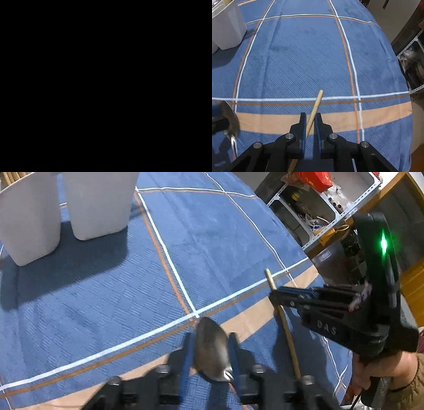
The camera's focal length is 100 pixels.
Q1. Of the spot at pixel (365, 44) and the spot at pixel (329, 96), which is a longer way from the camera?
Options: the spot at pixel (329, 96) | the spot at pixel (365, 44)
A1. the spot at pixel (365, 44)

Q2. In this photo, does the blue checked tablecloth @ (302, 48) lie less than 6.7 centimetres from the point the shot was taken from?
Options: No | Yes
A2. No

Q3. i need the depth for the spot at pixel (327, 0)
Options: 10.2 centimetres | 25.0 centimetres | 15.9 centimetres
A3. 25.0 centimetres

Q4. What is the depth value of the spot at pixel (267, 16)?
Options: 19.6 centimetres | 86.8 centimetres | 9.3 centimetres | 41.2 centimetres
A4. 19.6 centimetres

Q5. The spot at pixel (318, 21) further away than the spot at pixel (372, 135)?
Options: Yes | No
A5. Yes

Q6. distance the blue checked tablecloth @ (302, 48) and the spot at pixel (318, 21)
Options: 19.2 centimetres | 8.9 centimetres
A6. 8.9 centimetres

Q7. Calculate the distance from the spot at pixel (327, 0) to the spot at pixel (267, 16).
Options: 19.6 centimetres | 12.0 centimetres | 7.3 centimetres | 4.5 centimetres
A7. 19.6 centimetres

